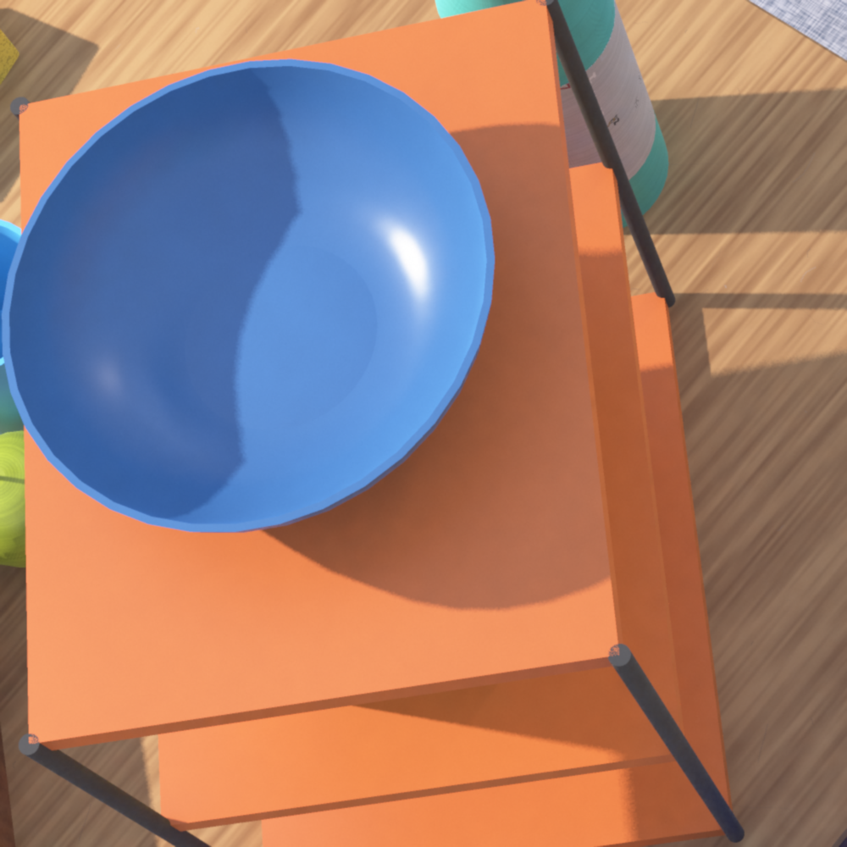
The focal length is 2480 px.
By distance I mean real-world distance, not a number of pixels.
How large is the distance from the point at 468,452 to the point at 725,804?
0.831ft

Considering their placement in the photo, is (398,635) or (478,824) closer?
(398,635)

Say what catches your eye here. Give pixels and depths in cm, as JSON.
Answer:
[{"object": "bowl", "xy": [248, 296], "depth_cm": 95.6}]

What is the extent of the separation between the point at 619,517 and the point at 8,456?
1.136 feet

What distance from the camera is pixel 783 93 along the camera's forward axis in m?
1.266

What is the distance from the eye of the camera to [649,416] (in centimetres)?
120.7

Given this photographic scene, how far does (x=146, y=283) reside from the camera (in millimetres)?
963

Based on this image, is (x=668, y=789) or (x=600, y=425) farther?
(x=668, y=789)

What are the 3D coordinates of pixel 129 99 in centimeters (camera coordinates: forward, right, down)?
(100.8, -12.0, -13.2)

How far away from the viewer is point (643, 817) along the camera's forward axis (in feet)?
3.725

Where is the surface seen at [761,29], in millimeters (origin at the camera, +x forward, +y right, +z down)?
(1283, 174, -204)

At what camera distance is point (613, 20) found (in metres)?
1.131

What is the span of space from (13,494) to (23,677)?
99mm

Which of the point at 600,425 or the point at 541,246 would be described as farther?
the point at 600,425

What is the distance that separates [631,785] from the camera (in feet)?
3.747

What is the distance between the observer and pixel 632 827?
1135 millimetres

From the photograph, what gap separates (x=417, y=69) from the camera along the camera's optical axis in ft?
3.210

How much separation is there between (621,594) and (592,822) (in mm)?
160
